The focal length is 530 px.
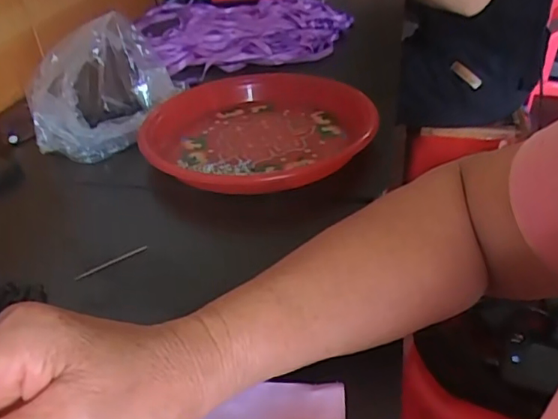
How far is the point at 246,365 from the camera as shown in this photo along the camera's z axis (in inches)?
9.86

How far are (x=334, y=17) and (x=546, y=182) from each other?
65.0cm

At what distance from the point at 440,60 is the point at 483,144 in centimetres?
25.5

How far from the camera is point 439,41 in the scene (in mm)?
1064

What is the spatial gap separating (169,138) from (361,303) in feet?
1.13

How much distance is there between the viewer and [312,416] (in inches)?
11.30

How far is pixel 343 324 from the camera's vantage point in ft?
0.93

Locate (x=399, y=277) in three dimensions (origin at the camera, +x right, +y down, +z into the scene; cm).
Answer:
(6.7, 3.8, 29.7)

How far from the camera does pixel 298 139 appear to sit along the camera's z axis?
55.5 centimetres

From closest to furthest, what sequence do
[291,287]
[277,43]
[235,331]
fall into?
[235,331] < [291,287] < [277,43]

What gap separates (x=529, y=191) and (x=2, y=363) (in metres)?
0.26

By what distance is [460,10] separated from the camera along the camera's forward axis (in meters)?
1.09

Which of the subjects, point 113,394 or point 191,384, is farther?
point 191,384

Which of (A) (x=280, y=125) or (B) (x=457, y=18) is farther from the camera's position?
(B) (x=457, y=18)

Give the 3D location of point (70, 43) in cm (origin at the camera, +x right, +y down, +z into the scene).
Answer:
(-20.4, -16.2, 52.1)

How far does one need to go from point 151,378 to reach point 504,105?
1103mm

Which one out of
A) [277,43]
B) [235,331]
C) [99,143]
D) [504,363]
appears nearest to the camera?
[235,331]

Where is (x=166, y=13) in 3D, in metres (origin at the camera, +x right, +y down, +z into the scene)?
(-0.206, -0.360, 0.975)

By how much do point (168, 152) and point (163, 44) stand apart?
28.0 cm

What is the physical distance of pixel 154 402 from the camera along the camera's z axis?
213 millimetres

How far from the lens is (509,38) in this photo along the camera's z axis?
3.436 ft

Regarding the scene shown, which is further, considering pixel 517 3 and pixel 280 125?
pixel 517 3

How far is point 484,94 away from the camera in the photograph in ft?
3.60
